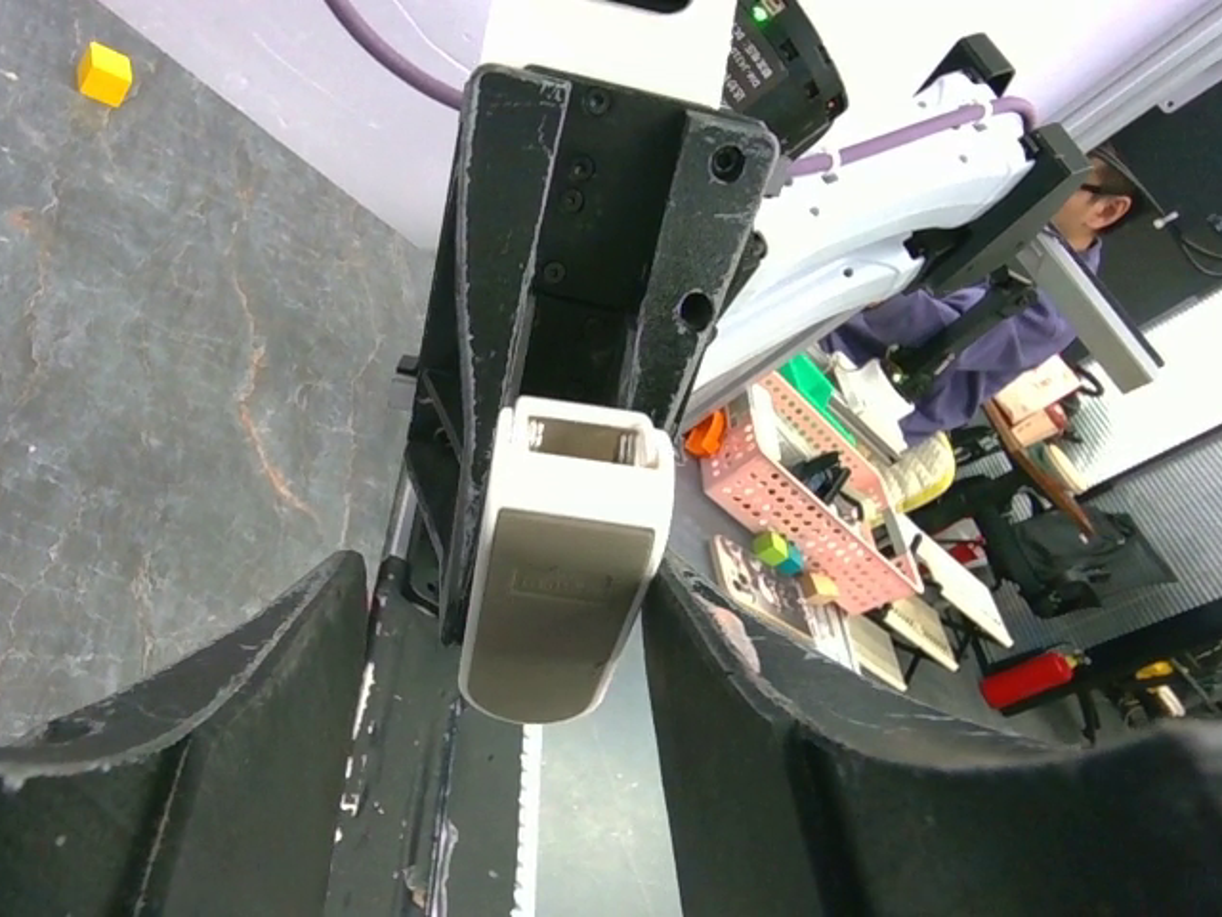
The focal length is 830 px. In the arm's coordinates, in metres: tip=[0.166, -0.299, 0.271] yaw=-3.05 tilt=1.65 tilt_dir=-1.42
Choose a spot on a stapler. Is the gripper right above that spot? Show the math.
Stapler: at (568, 554)
Going straight down, the gripper lands: below the image
Error right in the image ≈ -0.006 m
Error up in the image ≈ -0.017 m (measured in the arm's xy plane; from this camera angle, the point appears above the landing spot)
Image right, in the arm's axes = (cos(yaw), sin(yaw)) = (cos(-3.05), sin(-3.05)) = (-0.996, -0.091)
Image up, in the arm's axes = (-sin(yaw), cos(yaw)) = (0.091, -0.996)
Move = error right * image right + error up * image up = -0.006 * (-0.996, -0.091) + (-0.017) * (0.091, -0.996) = (0.004, 0.017) m
Goal = tip + move = (0.166, -0.299) + (0.004, 0.017) = (0.170, -0.282) m
Length of the move = sqrt(0.004^2 + 0.017^2) = 0.017 m
Lined up (within 0.02 m)? 0.017 < 0.02, so yes
